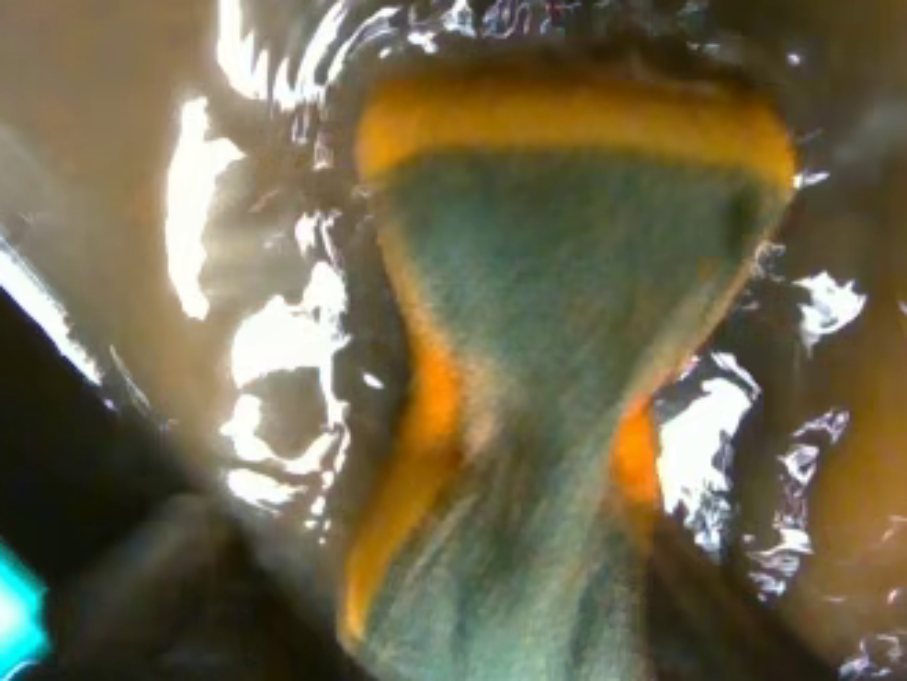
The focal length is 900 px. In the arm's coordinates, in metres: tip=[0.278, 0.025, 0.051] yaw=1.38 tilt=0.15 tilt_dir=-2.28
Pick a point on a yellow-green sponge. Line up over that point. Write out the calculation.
Yellow-green sponge: pixel (558, 323)
Going straight down, the gripper lands at: (450, 414)
Error right in the picture ≈ 0.013 m
Error up in the picture ≈ 0.016 m
Picture right, in the arm's axes = (cos(yaw), sin(yaw)) = (cos(1.38), sin(1.38)) = (0.190, 0.982)
Picture up, in the arm's axes = (-sin(yaw), cos(yaw)) = (-0.982, 0.190)
Move = error right * picture right + error up * picture up = 0.013 * (0.190, 0.982) + 0.016 * (-0.982, 0.190) = (-0.013, 0.016) m
New position = tip + move = (0.278, 0.025) + (-0.013, 0.016) = (0.265, 0.041) m
Distance to move = sqrt((-0.013)^2 + 0.016^2) = 0.021 m
Lined up to begin with (within 0.02 m)? 0.021 >= 0.02, so no
